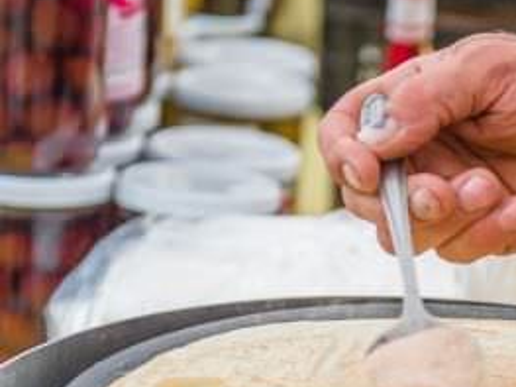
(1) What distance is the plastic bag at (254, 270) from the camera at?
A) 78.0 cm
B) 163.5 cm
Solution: B) 163.5 cm
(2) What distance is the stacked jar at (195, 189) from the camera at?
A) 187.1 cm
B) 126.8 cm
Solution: A) 187.1 cm
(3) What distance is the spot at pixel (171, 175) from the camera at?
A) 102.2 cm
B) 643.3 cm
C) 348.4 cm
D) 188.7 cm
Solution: D) 188.7 cm
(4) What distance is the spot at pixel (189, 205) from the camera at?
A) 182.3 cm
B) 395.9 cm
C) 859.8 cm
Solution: A) 182.3 cm
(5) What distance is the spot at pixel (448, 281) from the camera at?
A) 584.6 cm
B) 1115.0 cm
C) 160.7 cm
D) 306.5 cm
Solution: C) 160.7 cm
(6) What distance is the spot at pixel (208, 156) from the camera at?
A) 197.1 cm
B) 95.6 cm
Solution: A) 197.1 cm
